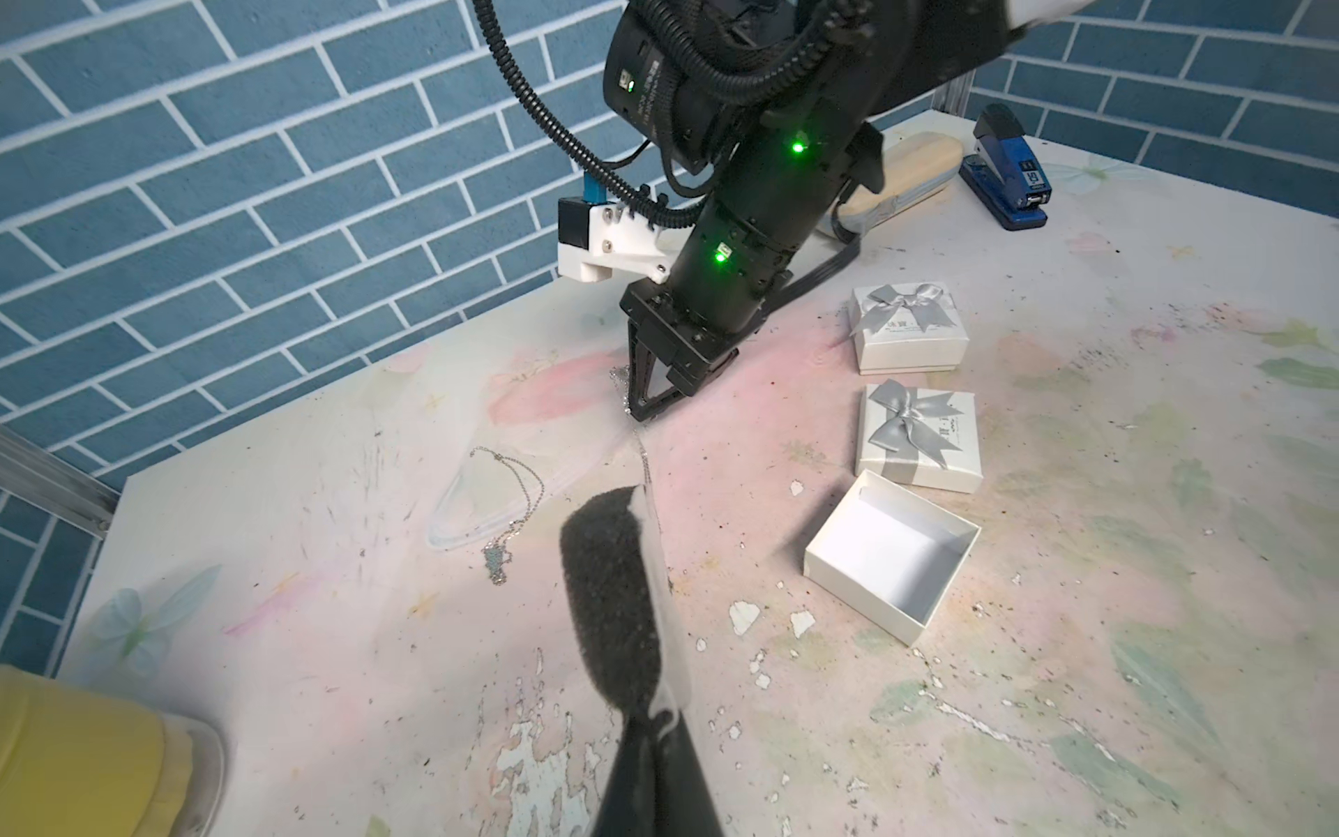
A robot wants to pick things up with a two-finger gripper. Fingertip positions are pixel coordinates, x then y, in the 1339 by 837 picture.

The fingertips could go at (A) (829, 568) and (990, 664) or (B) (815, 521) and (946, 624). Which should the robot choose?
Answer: B

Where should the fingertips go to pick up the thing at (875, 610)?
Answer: [[816, 520], [956, 608]]

